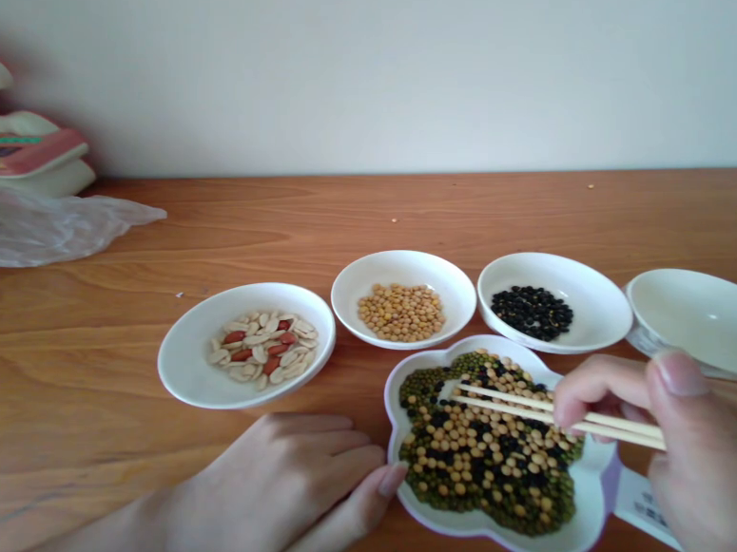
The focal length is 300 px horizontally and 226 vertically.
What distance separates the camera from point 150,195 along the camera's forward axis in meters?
0.443

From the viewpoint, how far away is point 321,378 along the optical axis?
253mm

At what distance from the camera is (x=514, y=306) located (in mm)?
276

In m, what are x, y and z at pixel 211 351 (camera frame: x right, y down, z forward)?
(-0.124, 0.080, 0.252)

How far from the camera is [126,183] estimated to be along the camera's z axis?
0.476 meters

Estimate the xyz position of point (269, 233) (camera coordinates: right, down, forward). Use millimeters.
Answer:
(-124, -72, 380)

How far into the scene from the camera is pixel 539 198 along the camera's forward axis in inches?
16.08

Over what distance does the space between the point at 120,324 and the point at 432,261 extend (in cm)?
30.3

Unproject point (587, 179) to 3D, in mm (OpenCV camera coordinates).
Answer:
(358, -208, 443)

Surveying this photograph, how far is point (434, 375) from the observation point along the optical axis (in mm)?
241

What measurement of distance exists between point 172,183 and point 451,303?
47.6 centimetres

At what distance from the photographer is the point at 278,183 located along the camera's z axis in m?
0.453

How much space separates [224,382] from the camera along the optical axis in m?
0.240

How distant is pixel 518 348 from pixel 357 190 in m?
0.348

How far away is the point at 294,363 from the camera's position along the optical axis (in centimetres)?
25.0
